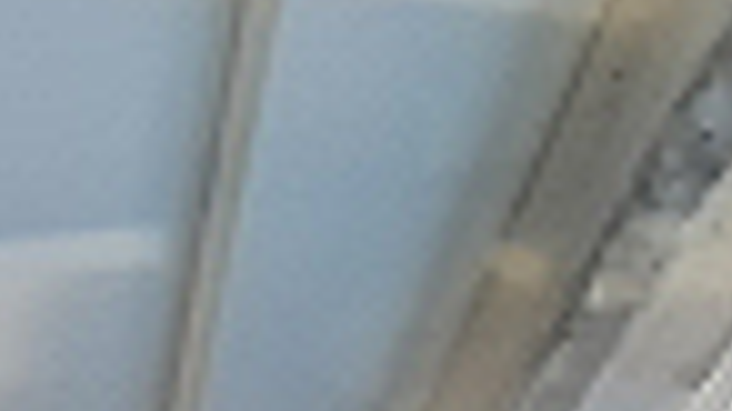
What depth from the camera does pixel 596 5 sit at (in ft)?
0.507

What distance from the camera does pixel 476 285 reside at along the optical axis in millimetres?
201

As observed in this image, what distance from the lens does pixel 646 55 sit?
0.501ft

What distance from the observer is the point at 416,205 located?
0.535ft

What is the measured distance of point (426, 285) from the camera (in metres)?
0.187

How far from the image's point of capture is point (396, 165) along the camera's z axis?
0.493 feet

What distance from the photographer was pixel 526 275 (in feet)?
0.622
